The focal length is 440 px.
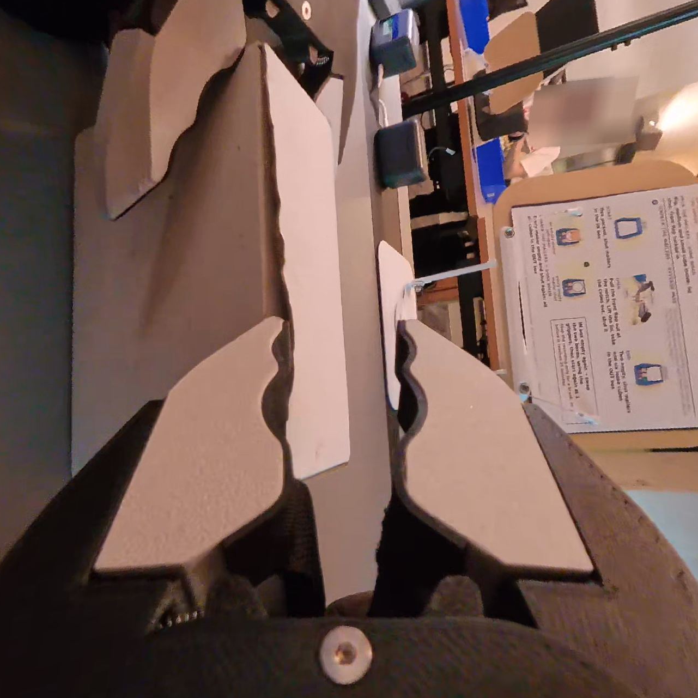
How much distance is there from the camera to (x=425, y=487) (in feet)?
0.245

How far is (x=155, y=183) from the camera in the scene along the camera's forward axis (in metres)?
0.145

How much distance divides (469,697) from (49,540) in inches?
2.41

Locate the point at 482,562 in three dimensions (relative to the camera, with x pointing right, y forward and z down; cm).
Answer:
(2.0, 6.4, 3.1)

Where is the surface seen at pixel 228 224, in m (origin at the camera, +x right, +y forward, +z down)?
(-0.043, 0.156, -0.044)

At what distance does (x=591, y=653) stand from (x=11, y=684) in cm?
6.9

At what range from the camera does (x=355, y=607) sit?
0.396m

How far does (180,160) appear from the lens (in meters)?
0.168

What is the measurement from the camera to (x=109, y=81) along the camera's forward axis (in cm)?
13.8

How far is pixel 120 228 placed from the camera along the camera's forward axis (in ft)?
0.593

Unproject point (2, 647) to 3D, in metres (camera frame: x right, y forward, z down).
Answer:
(-0.042, 0.053, 0.036)

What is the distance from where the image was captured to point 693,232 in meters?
0.520

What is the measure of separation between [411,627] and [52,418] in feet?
0.591

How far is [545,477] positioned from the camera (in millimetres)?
77

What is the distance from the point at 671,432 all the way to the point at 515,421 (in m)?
0.542

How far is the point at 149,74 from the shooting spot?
0.134 m
